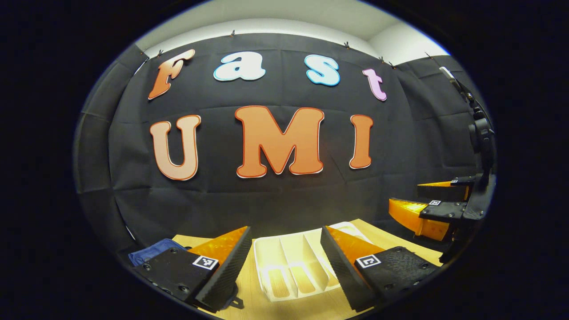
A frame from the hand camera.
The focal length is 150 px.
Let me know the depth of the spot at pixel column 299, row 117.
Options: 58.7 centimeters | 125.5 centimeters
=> 58.7 centimeters
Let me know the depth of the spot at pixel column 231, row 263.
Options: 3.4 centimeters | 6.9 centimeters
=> 6.9 centimeters
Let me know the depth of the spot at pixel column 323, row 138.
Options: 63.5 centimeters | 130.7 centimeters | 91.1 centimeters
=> 63.5 centimeters
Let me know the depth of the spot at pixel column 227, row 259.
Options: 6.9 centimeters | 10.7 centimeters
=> 6.9 centimeters
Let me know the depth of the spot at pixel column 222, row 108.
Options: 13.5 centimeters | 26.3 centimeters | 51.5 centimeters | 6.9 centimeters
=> 51.5 centimeters
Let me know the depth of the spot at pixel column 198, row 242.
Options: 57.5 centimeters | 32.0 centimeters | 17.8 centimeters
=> 57.5 centimeters
